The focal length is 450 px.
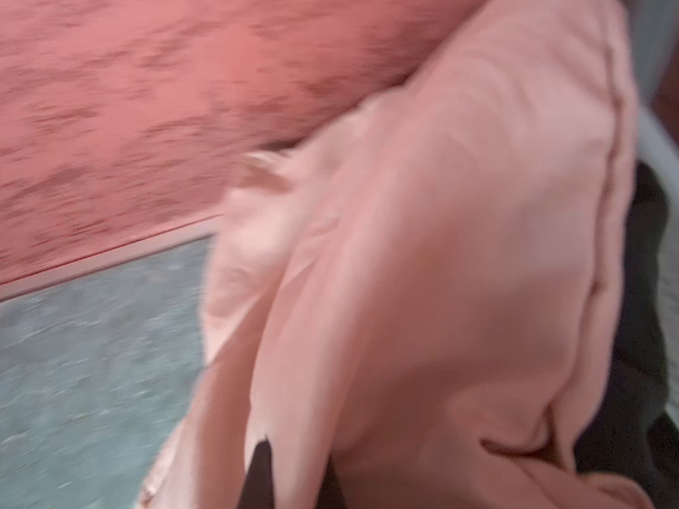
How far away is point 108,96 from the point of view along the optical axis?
0.340 meters

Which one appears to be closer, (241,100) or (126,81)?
(126,81)

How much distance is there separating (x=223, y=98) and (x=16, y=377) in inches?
15.56

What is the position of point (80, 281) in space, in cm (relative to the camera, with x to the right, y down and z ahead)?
(-32.0, 3.0, 51.5)

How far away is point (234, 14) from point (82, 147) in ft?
0.634

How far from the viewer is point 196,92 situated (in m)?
0.356

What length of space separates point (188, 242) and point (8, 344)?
256 millimetres

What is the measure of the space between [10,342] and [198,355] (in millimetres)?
270

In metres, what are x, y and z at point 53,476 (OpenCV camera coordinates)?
(-0.285, 0.205, 0.425)

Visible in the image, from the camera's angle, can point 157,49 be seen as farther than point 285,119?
No

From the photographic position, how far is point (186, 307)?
464 mm

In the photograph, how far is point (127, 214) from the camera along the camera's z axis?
486 millimetres

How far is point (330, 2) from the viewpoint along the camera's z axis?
0.315m

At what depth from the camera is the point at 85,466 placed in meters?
0.422

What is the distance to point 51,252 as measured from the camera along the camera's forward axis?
0.528 m

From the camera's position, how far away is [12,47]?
0.286 m

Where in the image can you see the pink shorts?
(444, 242)

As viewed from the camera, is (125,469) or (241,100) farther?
(125,469)
